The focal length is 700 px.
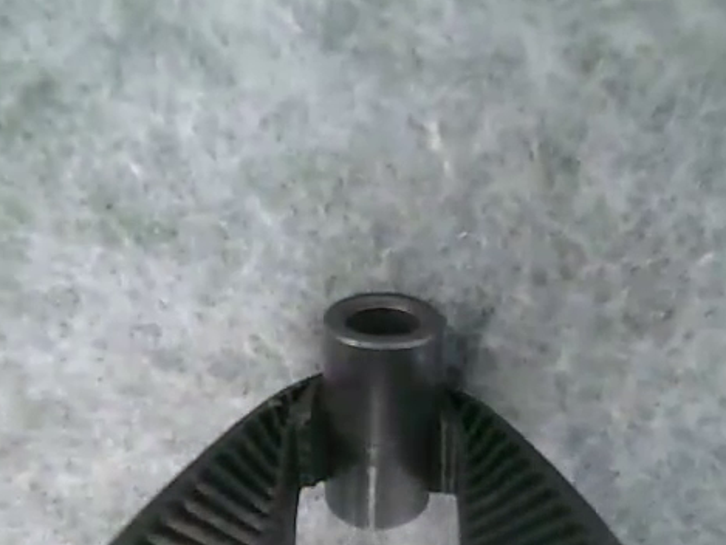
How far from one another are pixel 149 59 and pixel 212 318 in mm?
44

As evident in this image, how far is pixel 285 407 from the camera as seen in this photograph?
0.377 ft

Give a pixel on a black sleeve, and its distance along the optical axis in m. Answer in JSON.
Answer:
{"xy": [383, 367], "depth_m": 0.105}

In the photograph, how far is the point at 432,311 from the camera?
0.383ft

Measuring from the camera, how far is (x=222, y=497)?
0.097 metres

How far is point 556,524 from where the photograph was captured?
9.1 cm

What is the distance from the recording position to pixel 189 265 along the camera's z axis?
122 millimetres

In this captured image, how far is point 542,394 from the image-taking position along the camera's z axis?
12.4 centimetres

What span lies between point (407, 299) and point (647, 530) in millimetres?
65

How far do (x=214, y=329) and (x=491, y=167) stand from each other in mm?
56

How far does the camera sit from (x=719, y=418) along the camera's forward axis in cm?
12.4

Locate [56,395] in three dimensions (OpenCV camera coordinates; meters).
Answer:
(-0.055, 0.022, 0.130)

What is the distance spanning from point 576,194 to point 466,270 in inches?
0.87

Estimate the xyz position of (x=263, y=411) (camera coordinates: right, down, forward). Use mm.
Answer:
(-16, 22, 113)

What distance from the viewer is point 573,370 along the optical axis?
123 millimetres
